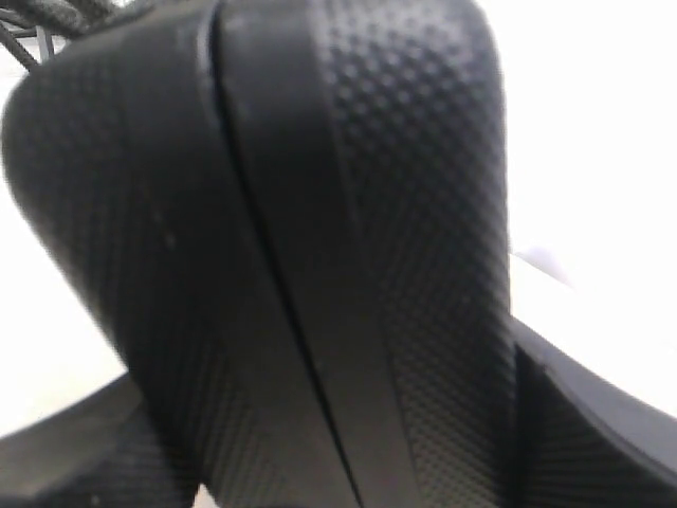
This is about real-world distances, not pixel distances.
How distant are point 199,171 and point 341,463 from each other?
0.053 meters

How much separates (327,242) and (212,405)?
32 millimetres

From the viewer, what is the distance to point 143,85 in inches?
2.11

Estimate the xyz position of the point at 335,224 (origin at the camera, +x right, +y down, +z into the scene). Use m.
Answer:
(0.000, -0.001, 0.059)

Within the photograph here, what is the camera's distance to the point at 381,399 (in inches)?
2.96

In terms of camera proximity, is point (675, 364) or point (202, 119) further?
point (675, 364)

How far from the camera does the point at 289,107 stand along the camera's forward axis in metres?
0.053

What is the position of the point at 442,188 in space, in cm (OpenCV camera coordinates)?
(1.2, -0.5, 5.9)

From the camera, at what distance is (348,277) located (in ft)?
0.209

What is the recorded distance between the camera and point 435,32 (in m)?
0.054

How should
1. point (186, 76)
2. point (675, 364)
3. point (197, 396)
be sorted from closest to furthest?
point (186, 76)
point (197, 396)
point (675, 364)

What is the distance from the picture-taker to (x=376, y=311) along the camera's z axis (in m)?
0.067

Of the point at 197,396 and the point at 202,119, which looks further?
the point at 197,396

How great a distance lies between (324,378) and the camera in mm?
72

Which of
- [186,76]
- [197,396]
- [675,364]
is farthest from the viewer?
[675,364]

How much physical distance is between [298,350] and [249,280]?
13 millimetres

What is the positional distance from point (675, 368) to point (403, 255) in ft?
1.156

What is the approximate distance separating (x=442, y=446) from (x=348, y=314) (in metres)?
0.020

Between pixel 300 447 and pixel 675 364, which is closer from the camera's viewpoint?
pixel 300 447

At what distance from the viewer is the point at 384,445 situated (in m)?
0.081

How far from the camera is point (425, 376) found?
0.074 meters

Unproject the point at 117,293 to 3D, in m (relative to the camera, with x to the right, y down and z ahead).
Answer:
(-0.027, 0.007, 0.064)

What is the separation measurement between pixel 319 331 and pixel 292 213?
1.8 centimetres
